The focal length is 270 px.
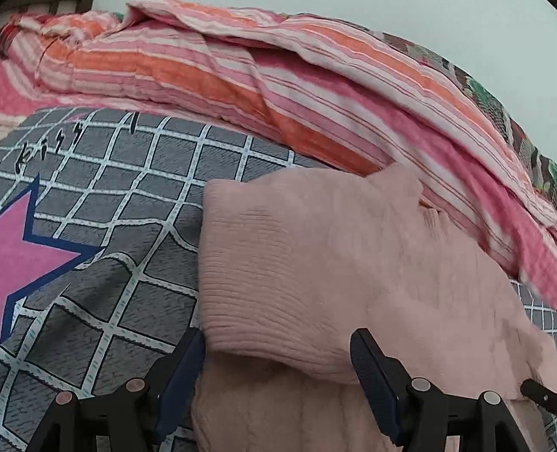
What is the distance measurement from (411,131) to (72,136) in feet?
1.185

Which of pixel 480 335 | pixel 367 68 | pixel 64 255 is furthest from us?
pixel 367 68

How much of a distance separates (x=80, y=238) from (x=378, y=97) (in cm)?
31.6

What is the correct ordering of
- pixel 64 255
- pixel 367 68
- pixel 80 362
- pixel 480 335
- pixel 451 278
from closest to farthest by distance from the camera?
pixel 80 362 < pixel 64 255 < pixel 480 335 < pixel 451 278 < pixel 367 68

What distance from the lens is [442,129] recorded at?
256 mm

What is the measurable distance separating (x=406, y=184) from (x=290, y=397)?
0.739 feet

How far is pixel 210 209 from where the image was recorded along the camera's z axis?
168mm

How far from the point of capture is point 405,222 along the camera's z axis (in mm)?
235

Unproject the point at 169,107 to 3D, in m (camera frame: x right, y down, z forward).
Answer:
(-0.146, -0.167, 0.313)

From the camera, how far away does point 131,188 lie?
0.186 m

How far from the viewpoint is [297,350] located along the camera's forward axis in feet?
0.363

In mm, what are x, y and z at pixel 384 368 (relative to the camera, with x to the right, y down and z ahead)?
(37, 48, 77)

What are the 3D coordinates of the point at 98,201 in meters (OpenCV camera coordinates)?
(-0.137, -0.023, 0.169)

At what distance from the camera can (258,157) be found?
23.5cm

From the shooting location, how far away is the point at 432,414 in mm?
51

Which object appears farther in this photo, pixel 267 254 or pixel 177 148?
pixel 177 148

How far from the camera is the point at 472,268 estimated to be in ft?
0.789

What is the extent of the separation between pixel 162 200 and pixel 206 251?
0.237 ft

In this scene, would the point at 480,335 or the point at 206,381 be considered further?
the point at 480,335

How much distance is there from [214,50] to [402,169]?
262 millimetres

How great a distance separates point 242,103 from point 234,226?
195 mm

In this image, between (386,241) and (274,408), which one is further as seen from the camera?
(386,241)

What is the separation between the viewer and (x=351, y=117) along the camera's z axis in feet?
0.902
